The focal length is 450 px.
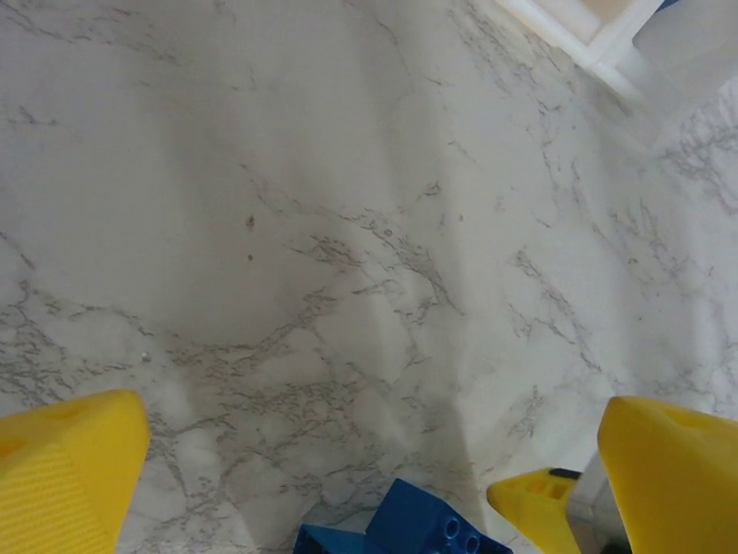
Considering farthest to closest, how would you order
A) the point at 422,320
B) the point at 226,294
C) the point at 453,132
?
1. the point at 453,132
2. the point at 422,320
3. the point at 226,294

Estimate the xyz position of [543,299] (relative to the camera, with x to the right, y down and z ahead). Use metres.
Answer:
(0.126, 0.017, 0.321)

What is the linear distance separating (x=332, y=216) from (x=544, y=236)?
0.174m

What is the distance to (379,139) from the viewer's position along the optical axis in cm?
25.8

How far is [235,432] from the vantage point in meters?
0.200

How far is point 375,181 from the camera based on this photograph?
9.95 inches

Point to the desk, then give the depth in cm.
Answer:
(347, 208), 24.2 cm

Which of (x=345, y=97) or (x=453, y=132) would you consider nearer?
(x=345, y=97)

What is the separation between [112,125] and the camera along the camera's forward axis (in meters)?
0.185

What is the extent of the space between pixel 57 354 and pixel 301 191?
0.126m

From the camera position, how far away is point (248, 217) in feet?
0.697

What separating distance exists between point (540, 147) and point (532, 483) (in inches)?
9.09

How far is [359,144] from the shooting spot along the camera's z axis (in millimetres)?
249

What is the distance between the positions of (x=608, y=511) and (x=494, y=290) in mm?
167

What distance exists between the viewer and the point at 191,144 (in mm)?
202

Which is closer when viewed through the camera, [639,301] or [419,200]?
[419,200]

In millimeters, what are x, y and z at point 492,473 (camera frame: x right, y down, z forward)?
(78, 124, 280)

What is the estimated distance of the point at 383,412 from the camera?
242 mm
